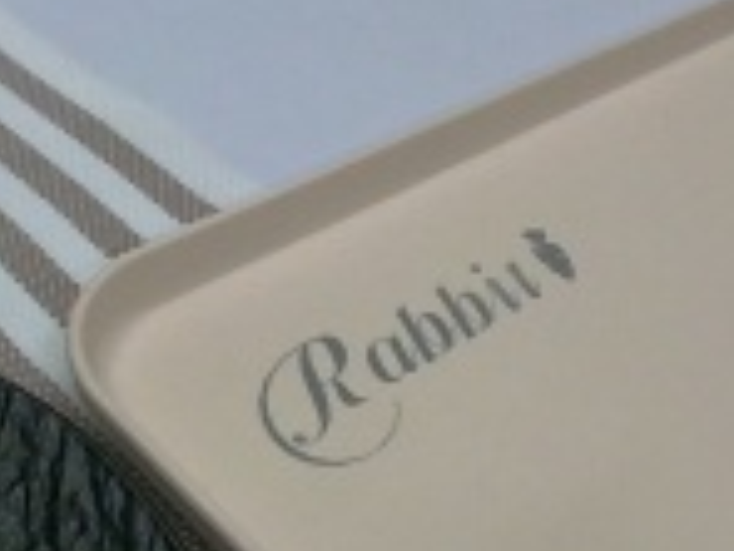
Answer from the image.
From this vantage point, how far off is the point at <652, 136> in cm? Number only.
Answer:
33
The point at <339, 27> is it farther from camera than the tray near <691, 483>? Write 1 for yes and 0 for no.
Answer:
1
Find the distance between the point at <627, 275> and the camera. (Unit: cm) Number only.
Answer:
28
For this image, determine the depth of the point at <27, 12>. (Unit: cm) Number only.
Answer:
35
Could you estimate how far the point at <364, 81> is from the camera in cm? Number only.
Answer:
34
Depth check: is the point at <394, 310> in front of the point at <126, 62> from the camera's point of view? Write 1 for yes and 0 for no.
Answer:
1
